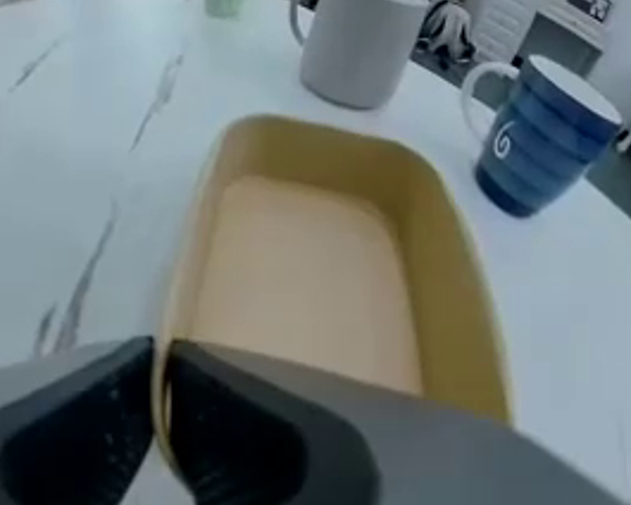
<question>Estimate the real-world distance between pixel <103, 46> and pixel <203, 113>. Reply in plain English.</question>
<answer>Best guess: 13.6 centimetres.</answer>
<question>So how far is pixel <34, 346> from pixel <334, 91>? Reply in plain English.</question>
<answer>roughly 25.5 centimetres</answer>
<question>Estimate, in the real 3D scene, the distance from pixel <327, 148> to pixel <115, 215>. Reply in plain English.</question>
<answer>Around 10.7 centimetres, point to point.</answer>
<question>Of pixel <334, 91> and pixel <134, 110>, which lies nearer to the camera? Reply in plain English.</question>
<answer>Pixel <134, 110>, by the look of it.</answer>
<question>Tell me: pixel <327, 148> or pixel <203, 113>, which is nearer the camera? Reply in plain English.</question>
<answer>Pretty sure it's pixel <327, 148>.</answer>
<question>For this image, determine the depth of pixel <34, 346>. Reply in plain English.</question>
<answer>It's about 11.3 centimetres away.</answer>
